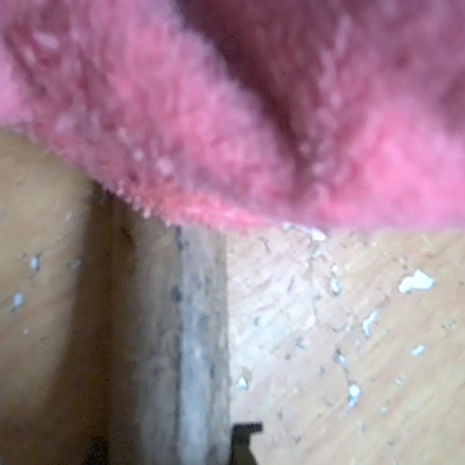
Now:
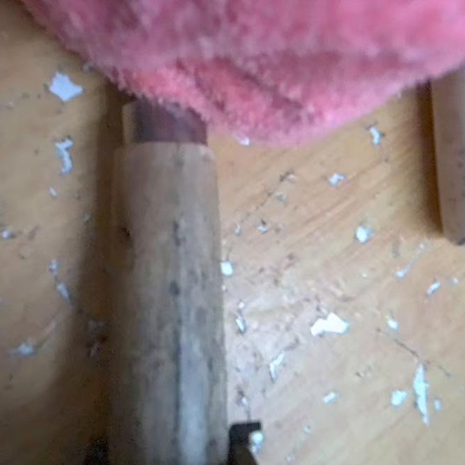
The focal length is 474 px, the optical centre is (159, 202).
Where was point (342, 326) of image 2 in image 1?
[428, 282]
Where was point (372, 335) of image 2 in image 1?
[455, 289]
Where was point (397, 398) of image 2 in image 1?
out of view
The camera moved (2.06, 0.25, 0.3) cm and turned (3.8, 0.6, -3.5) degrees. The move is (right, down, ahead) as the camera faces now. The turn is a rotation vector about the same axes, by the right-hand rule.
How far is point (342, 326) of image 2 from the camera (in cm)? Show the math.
Same point in image 1: (428, 282)
Lens distortion: small, but non-square pixels can throw off triangulation
Estimated depth ≈ 11.7 cm
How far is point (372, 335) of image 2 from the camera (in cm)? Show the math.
Same point in image 1: (455, 289)
Lens distortion: small, but non-square pixels can throw off triangulation
Estimated depth ≈ 12.0 cm
